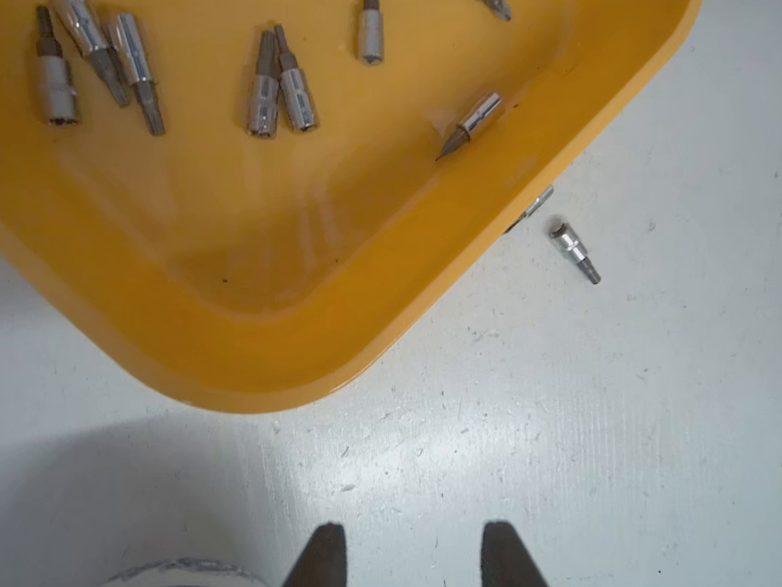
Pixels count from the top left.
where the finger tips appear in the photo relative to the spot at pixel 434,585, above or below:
above
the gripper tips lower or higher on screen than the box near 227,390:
lower
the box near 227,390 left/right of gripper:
left
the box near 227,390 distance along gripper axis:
40 millimetres
